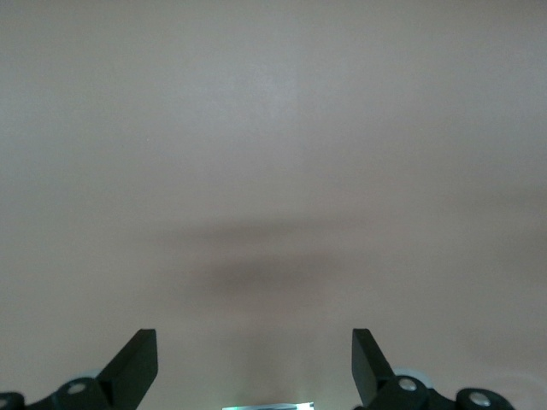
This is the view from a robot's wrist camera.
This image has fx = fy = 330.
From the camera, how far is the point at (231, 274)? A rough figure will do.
64 cm

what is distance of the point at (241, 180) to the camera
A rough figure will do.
60 cm

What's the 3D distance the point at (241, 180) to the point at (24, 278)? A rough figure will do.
45 cm

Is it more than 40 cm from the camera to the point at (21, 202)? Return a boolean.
True

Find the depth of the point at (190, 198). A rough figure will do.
60 cm

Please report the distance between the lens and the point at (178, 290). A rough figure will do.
64 cm

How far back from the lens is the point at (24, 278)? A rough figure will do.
62 cm

